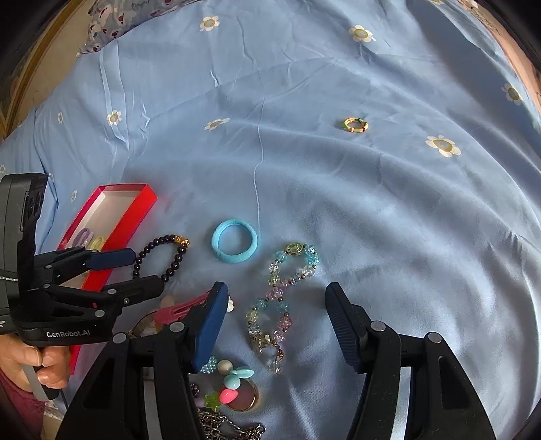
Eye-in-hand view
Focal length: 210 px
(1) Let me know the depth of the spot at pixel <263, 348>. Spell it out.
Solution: eleven centimetres
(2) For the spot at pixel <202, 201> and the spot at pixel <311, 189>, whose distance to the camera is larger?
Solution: the spot at pixel <202, 201>
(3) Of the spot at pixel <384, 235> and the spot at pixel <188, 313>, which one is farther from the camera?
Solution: the spot at pixel <384, 235>
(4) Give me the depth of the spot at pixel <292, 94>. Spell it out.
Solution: twenty-eight centimetres
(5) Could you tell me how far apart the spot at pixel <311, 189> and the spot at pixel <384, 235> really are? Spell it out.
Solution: seven centimetres
